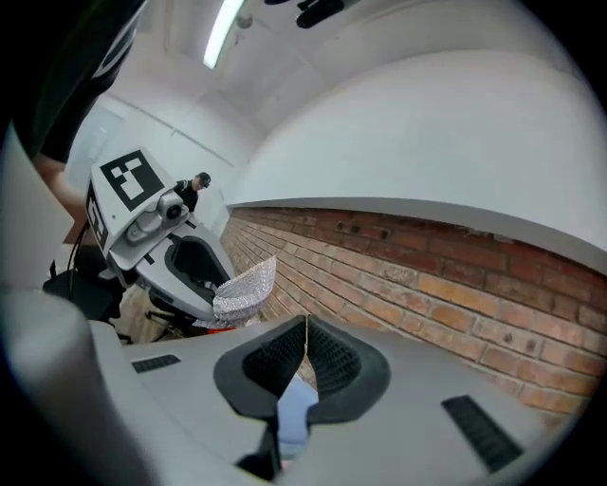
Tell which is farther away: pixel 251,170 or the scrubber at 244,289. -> pixel 251,170
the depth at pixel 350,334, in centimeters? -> 7.5
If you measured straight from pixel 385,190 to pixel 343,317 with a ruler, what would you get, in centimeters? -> 41.7
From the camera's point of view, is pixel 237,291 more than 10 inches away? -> no
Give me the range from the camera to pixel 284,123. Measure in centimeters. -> 189.9
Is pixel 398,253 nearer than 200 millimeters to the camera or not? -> no
